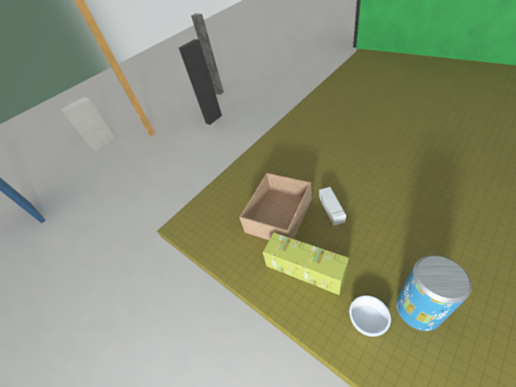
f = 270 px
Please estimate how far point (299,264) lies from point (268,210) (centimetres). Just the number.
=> 19
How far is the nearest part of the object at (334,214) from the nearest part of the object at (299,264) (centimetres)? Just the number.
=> 9
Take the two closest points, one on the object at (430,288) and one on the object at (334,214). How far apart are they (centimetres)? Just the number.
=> 17
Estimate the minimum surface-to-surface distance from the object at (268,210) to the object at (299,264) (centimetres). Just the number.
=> 1
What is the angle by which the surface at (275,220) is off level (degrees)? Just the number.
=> 0
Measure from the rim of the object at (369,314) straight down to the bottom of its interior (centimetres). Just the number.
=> 2
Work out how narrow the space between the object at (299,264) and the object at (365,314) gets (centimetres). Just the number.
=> 3
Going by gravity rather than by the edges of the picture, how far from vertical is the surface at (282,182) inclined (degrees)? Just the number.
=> 0
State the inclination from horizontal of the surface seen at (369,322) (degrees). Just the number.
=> 0
